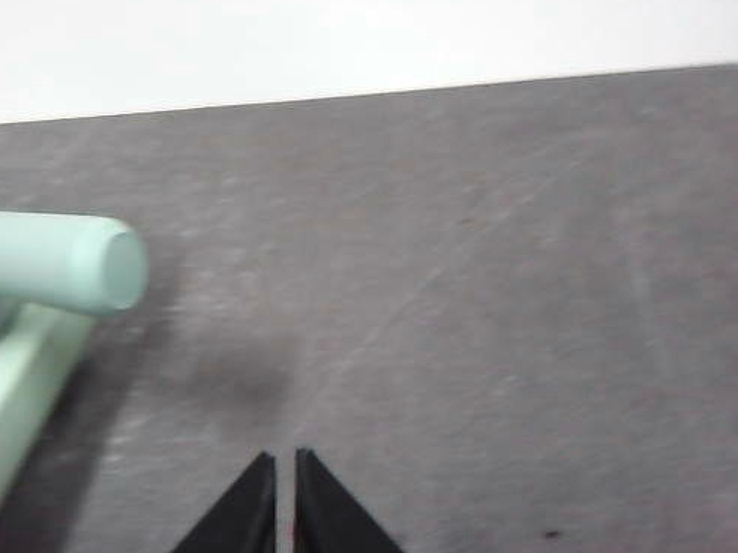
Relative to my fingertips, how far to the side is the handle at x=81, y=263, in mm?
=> left 59
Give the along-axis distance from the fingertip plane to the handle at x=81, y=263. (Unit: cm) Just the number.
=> 8.4
